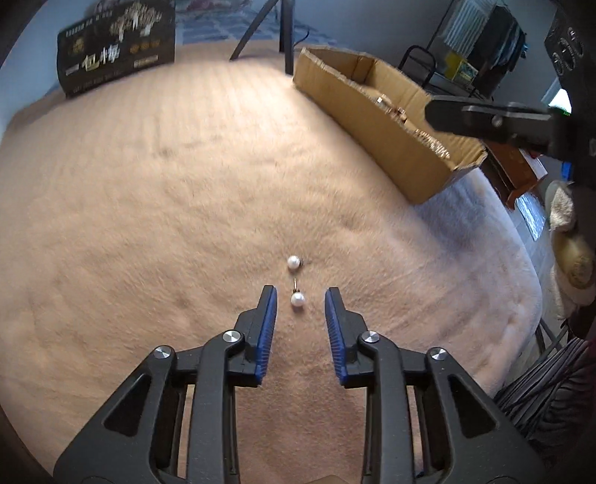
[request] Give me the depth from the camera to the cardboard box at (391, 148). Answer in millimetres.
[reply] 204 millimetres or so.
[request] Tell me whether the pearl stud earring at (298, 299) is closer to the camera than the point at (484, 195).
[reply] Yes
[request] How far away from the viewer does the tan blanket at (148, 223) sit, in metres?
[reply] That's 0.146 metres.
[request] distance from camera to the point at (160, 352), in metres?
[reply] Somewhere near 0.064 metres.
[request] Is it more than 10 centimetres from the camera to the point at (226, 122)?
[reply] Yes
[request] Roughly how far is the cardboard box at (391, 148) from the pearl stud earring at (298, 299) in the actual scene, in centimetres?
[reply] That's roughly 16.9 centimetres.
